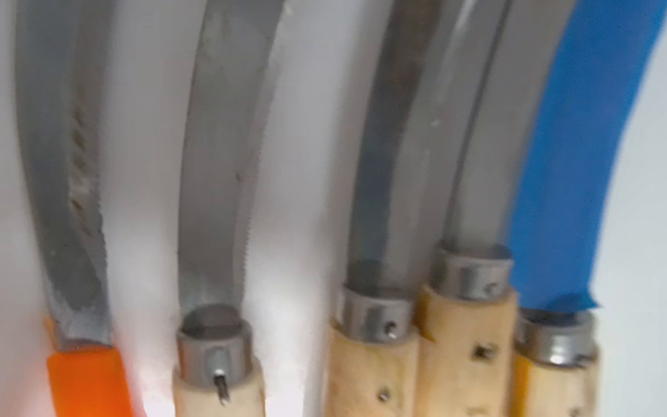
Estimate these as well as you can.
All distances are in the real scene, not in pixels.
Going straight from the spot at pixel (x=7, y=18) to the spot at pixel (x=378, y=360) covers 100 millimetres.
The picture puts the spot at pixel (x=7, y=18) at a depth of 92 millimetres.
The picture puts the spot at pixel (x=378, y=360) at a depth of 118 millimetres.
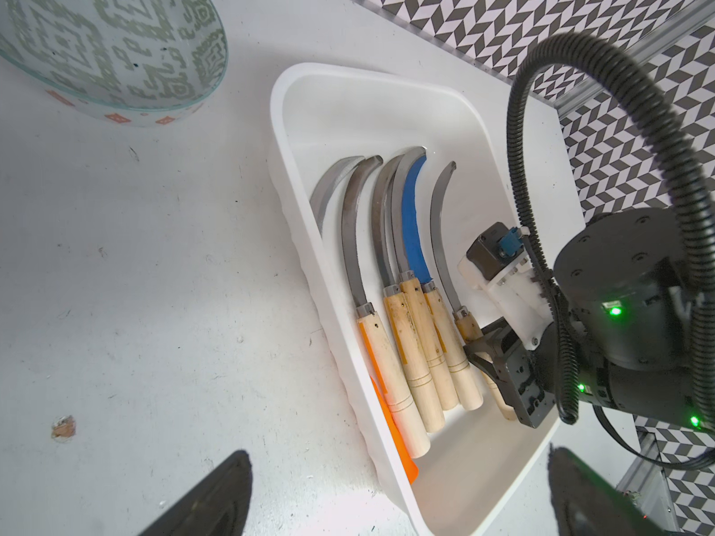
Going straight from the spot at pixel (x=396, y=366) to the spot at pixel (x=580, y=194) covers 687 millimetres.
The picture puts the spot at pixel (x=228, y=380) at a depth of 222 millimetres.
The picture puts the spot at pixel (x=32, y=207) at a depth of 197 millimetres.
